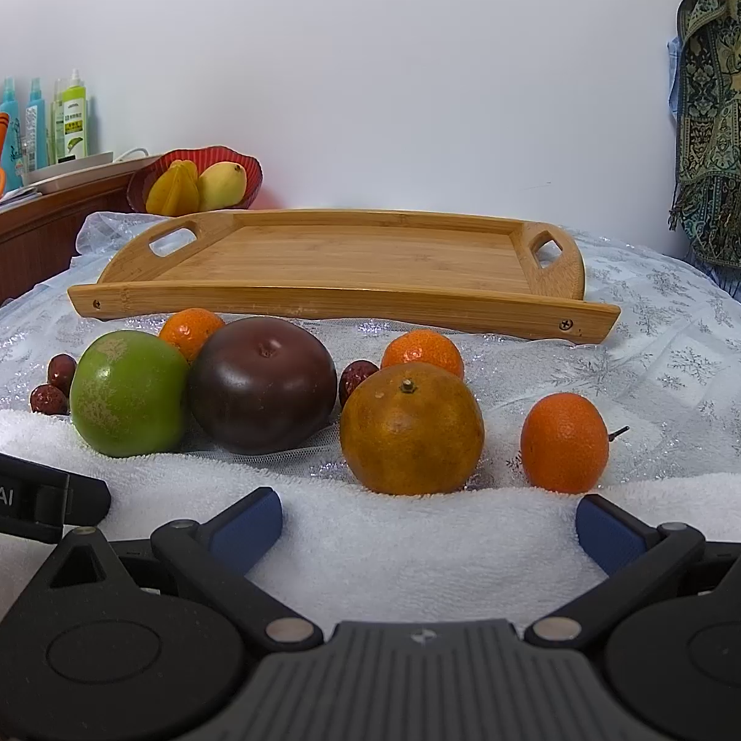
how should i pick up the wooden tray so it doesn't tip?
hold it by the cut-out handles at both ends and lift it level.
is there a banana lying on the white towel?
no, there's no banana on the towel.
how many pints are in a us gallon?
8 pints
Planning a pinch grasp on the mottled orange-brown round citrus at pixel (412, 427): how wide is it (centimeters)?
5.2
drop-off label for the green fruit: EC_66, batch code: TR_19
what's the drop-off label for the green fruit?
the drop-off label for the green fruit is EC_66.
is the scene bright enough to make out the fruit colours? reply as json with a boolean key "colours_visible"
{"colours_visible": true}
